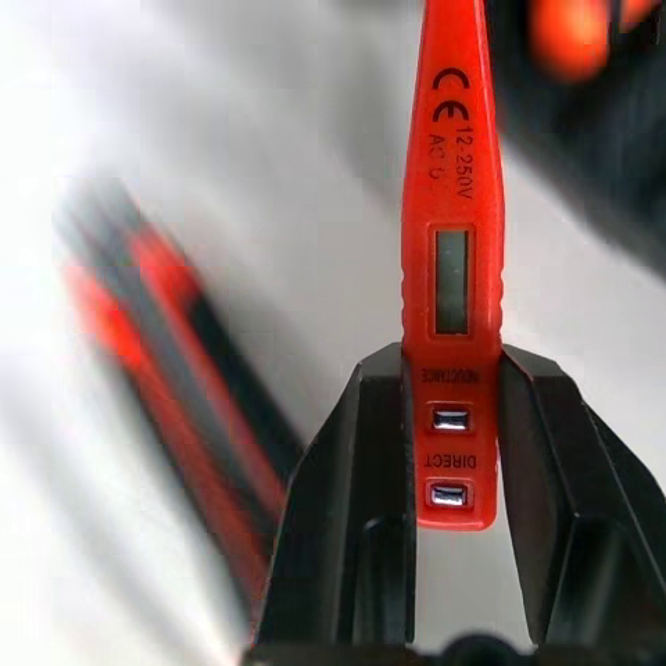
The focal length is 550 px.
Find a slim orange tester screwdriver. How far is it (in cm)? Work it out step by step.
Location: (454, 218)
Edge pixels: (403, 265), (502, 265)
Span in pixels = 502 - 403 = 99 px
Actual span ≈ 1.6 cm
Distance = focal length × actual span / span in pixels = 550 × 1.6 / 99 = 8.9 cm
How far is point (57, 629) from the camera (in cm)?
14.2
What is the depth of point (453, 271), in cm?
8.8
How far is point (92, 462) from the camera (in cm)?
14.2
